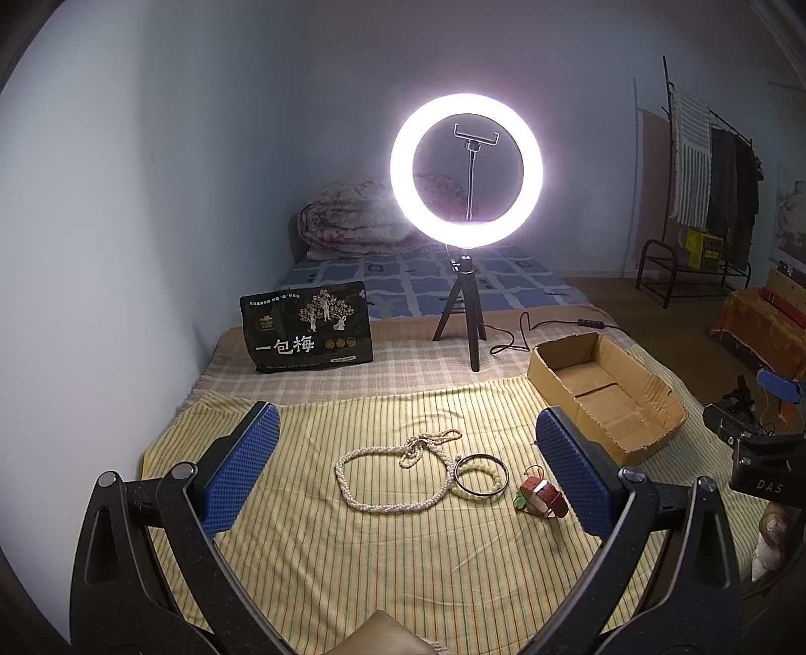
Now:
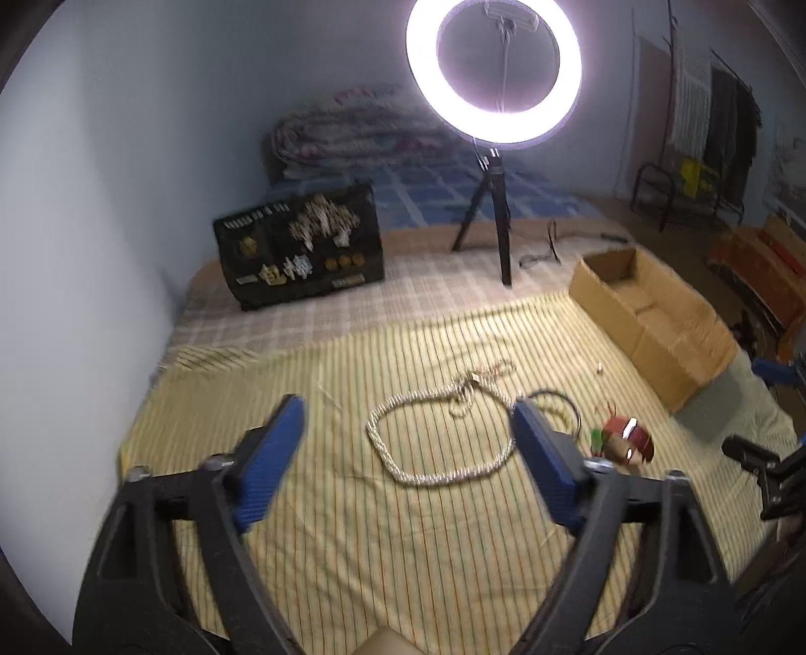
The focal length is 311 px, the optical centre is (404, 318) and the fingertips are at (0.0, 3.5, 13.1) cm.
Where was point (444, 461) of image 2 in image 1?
[387, 497]
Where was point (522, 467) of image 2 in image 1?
[448, 508]
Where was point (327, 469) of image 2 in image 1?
[301, 490]
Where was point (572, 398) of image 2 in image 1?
[505, 462]
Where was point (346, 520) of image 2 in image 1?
[307, 526]
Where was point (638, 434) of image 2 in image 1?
[545, 494]
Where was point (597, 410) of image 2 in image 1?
[526, 473]
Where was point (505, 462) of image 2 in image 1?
[434, 504]
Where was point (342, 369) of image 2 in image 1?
[326, 423]
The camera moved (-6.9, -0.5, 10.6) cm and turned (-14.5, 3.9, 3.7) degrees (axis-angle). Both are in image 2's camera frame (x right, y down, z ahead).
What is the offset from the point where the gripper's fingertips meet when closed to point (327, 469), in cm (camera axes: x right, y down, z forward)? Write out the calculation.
Same point in image 1: (301, 490)
Lens distortion: too large to triangulate
Depth ≈ 25.7 cm
Right of the camera ≈ -7.1 cm
Down from the camera ≈ 13.9 cm
Offset = (right, down, depth) − fingertips = (-7.1, 13.9, 25.7) − (0.0, 3.5, 13.1) = (-7.1, 10.4, 12.6) cm
Between the fingers? no
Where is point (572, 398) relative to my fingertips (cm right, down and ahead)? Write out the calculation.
Same point in image 1: (505, 462)
Lens distortion: too large to triangulate
Depth ≈ 29.8 cm
Right of the camera ≈ 18.5 cm
Down from the camera ≈ 8.8 cm
Offset = (right, down, depth) − fingertips = (18.5, 8.8, 29.8) − (0.0, 3.5, 13.1) = (18.5, 5.3, 16.7) cm
Between the fingers? no
